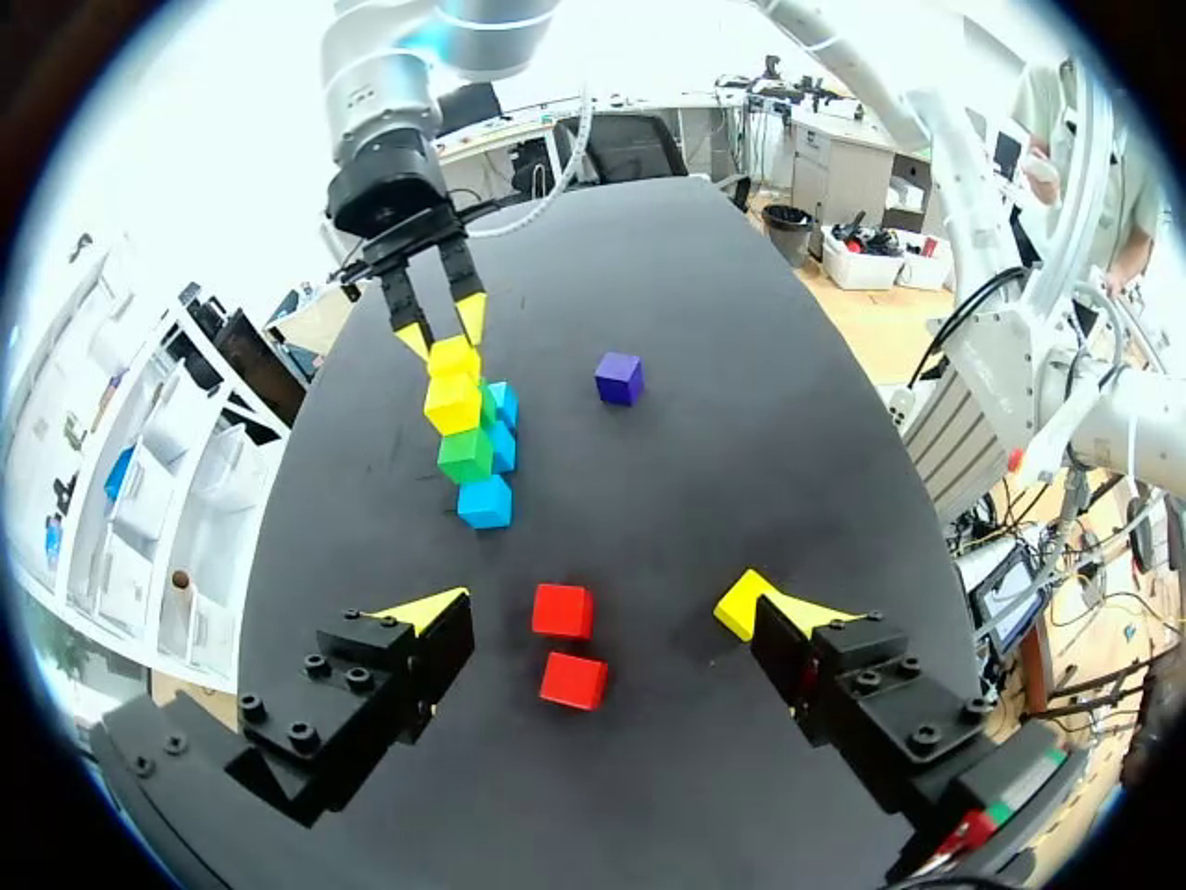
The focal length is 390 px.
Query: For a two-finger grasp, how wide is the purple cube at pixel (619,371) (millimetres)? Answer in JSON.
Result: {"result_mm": 38}
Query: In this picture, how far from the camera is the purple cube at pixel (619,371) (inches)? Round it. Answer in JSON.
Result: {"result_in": 12}
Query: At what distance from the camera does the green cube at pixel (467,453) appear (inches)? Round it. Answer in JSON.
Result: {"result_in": 10}
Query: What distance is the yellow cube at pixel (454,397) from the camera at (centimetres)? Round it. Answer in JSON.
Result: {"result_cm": 24}
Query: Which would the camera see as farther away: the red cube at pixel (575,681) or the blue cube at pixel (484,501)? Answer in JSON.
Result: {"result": "blue cube"}
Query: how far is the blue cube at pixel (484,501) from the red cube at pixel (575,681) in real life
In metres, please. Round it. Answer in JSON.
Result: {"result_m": 0.14}
